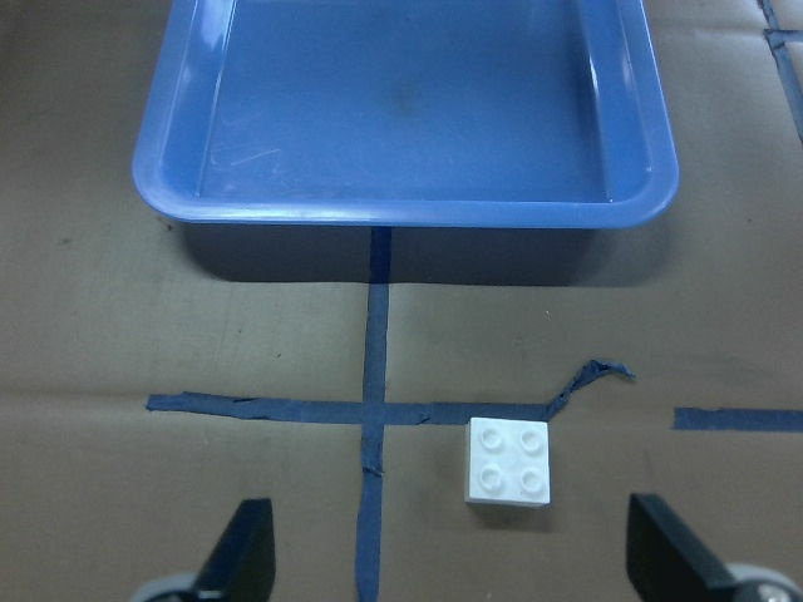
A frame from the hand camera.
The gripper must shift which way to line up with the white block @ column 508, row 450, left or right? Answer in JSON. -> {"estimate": "right"}
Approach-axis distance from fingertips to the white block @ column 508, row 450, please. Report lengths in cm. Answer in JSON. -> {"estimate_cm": 7.5}
